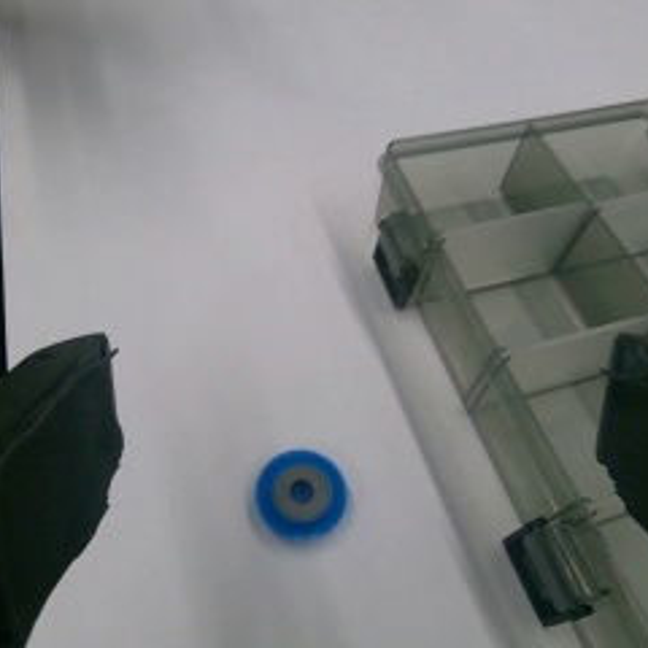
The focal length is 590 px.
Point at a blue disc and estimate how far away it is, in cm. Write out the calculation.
Position in the image: (298, 492)
Edges: (268, 463), (333, 527)
Apparent size = √((333 − 268)² + (527 − 463)²) = 91 px
Actual size ≈ 2.9 cm
Depth = focal length × actual size ÷ apparent size = 590 × 2.9 ÷ 91 = 18.8 cm
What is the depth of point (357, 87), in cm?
30.9
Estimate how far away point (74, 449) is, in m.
0.076
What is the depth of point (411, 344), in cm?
22.5
